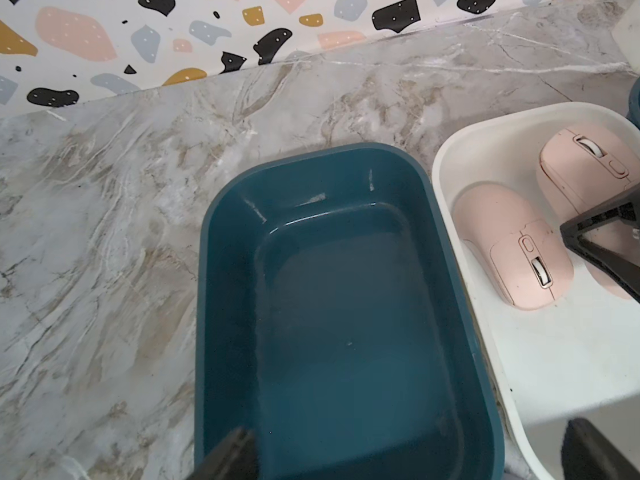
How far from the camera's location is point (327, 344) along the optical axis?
29.5 centimetres

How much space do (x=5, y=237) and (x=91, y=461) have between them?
22.1 cm

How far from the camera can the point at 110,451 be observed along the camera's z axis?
311 millimetres

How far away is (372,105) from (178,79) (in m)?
0.24

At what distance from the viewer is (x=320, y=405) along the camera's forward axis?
0.915 feet

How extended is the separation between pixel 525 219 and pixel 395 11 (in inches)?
11.68

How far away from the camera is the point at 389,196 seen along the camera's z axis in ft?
1.04

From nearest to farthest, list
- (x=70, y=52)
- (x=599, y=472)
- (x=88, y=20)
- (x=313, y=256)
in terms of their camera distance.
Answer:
(x=599, y=472) < (x=313, y=256) < (x=88, y=20) < (x=70, y=52)

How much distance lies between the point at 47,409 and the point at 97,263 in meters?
0.11

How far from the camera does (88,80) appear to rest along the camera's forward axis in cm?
48.0

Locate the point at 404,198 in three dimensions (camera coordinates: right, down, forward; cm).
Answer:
(7.0, -3.2, 30.6)

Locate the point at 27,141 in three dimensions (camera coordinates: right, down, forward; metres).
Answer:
(-0.292, -0.097, 0.470)

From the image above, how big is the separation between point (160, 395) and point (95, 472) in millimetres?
56

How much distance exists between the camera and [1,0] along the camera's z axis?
40.6 cm

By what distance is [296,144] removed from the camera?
0.39 meters

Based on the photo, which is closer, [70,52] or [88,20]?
[88,20]

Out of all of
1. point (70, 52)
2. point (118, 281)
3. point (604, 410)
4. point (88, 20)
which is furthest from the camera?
point (70, 52)

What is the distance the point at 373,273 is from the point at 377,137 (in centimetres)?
13.6

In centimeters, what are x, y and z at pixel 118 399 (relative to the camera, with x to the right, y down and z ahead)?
(-14.2, 10.9, 32.6)

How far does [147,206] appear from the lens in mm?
399

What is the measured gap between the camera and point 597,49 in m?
0.35

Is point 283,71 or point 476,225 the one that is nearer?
point 476,225

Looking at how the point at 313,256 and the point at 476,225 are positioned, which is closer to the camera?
the point at 476,225
